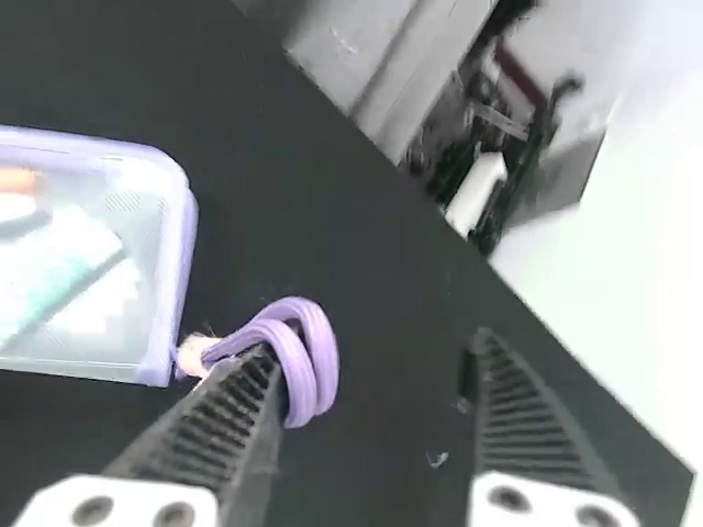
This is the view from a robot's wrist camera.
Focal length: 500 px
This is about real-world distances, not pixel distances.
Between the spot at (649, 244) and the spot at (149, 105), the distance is 83.7 centimetres.
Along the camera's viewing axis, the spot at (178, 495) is 7.5 centimetres out.
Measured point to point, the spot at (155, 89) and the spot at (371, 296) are 21.8 centimetres apart.
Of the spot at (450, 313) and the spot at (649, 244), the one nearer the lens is the spot at (450, 313).
